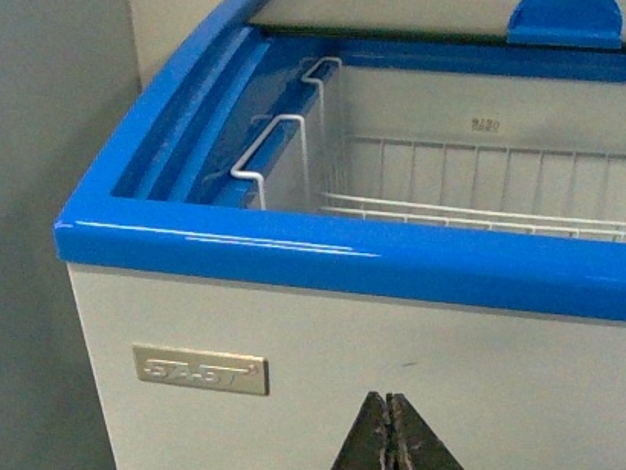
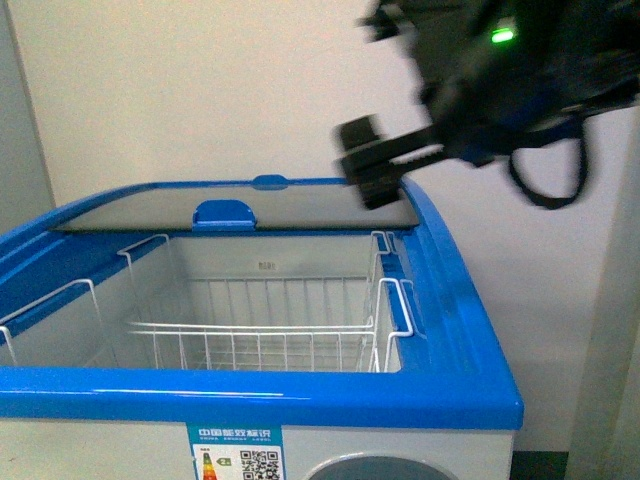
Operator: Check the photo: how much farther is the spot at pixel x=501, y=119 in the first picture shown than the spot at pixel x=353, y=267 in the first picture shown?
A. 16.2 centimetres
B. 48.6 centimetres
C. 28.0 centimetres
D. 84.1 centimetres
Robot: B.
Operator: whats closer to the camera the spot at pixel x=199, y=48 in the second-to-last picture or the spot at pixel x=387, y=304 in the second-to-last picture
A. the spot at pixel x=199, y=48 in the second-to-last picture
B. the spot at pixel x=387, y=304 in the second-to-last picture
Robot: B.
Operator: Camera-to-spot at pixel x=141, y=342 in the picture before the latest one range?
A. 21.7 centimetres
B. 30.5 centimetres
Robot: B.
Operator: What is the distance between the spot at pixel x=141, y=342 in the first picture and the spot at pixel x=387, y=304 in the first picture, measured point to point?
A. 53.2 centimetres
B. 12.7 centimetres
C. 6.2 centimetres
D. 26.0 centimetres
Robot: B.
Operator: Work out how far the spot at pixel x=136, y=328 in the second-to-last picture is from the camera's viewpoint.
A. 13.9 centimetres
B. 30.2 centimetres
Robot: B.
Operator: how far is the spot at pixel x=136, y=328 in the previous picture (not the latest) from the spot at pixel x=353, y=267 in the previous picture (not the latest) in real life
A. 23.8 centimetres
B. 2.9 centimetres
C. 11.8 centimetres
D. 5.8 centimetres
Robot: C.
